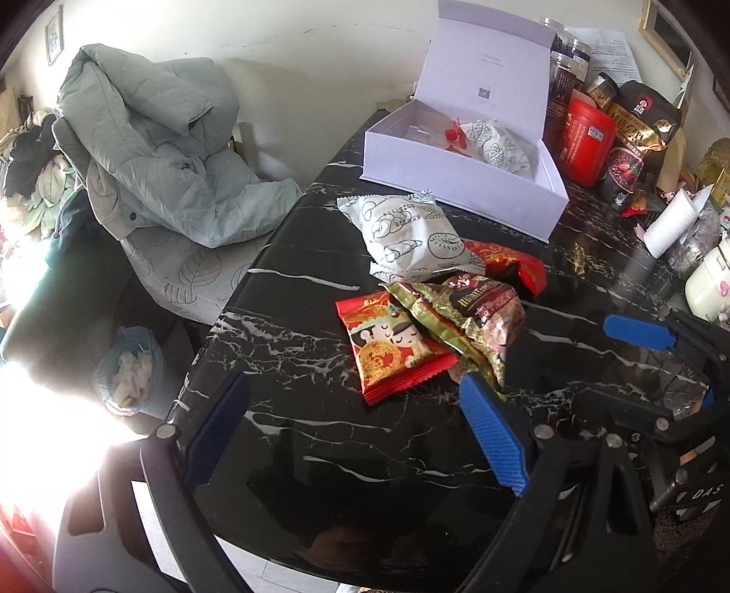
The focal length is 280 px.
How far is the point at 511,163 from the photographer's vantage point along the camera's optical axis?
0.318 m

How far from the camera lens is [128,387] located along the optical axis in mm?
569

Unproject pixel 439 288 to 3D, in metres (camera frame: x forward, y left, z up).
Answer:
(0.158, -0.048, 0.003)

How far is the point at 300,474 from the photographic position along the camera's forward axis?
129mm

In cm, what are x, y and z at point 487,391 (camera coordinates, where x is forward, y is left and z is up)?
(9.1, -4.8, -3.7)

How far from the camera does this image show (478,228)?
25.8 cm

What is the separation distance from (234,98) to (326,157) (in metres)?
0.333

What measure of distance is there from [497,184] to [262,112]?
0.733m

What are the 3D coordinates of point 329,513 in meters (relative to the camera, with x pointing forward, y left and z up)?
(0.115, 0.014, -0.118)

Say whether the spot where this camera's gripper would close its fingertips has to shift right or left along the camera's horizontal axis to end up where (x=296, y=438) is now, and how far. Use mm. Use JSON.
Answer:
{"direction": "left", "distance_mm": 34}

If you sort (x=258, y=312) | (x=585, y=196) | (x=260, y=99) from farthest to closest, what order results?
(x=260, y=99) > (x=585, y=196) > (x=258, y=312)

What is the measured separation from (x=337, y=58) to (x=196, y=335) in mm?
967

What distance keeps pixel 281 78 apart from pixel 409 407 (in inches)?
31.74

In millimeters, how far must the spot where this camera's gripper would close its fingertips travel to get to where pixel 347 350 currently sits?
47

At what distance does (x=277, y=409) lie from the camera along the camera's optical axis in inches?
5.93

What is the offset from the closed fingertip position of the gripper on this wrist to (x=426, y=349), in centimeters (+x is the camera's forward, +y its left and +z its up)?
(1.5, -3.8, 0.4)

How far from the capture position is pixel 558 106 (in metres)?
0.328

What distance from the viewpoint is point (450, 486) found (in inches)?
4.88

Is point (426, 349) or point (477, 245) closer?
point (426, 349)

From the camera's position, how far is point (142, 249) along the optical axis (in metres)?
0.495

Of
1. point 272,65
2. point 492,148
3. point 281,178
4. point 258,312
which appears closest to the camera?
point 258,312

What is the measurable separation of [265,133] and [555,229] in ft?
2.636

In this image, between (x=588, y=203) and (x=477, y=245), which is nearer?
(x=477, y=245)

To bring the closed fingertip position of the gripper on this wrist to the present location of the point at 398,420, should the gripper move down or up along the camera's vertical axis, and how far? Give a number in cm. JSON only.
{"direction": "down", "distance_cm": 4.0}

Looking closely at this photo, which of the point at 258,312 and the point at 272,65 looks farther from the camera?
the point at 272,65

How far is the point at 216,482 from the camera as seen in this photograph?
0.120 meters

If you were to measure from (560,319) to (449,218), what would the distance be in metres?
0.146
